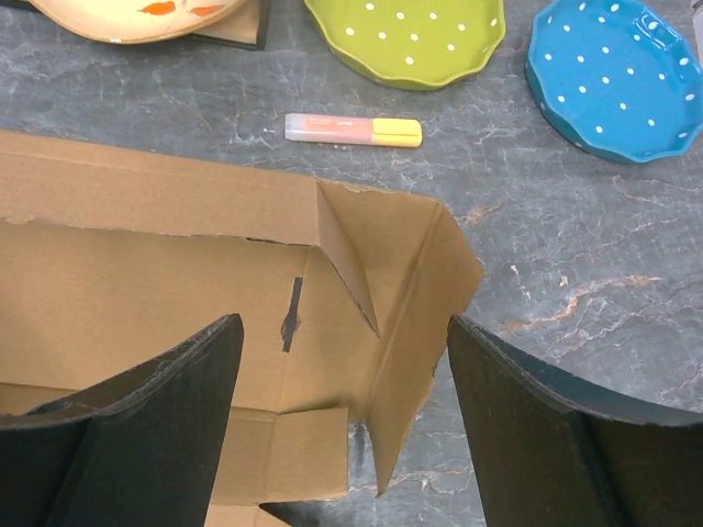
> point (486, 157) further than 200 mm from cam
yes
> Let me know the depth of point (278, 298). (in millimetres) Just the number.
235
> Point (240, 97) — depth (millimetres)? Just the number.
361
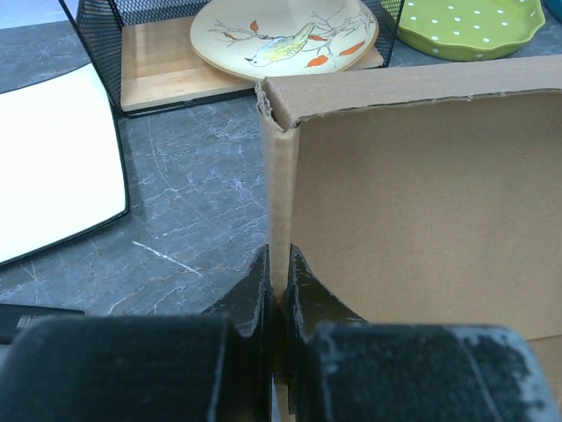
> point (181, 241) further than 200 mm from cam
yes
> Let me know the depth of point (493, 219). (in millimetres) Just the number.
191
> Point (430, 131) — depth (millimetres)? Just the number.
166
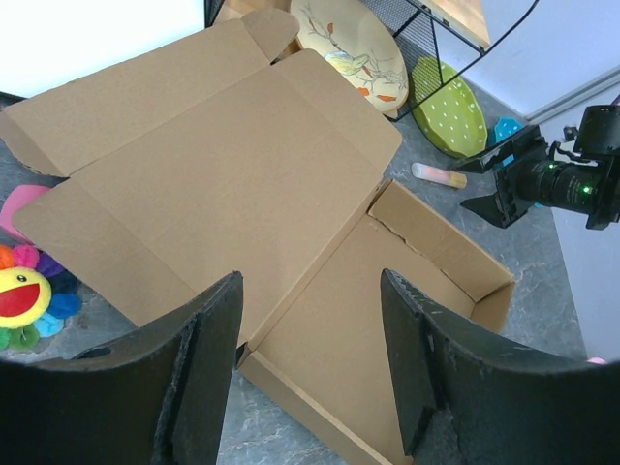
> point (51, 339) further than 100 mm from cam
yes
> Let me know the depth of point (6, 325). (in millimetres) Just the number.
241
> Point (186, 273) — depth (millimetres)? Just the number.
287
